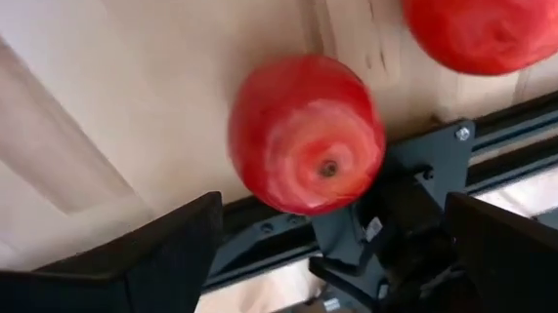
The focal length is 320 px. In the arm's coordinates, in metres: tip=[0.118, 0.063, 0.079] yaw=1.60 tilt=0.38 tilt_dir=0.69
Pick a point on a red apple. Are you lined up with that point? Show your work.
Red apple: pixel (306, 132)
Where the gripper would land: (321, 163)
Error right in the picture ≈ -0.005 m
Error up in the picture ≈ 0.013 m
Picture right, in the arm's axes = (cos(yaw), sin(yaw)) = (cos(1.60), sin(1.60)) = (-0.029, 1.000)
Picture up, in the arm's axes = (-sin(yaw), cos(yaw)) = (-1.000, -0.029)
Move = error right × picture right + error up × picture up = -0.005 × (-0.029, 1.000) + 0.013 × (-1.000, -0.029) = (-0.013, -0.005) m
Goal = tip + move = (0.118, 0.063) + (-0.013, -0.005) = (0.105, 0.058) m
Length of the move = √((-0.013)² + (-0.005)²) = 0.014 m
Lined up (within 0.02 m)? 0.014 < 0.02, so yes
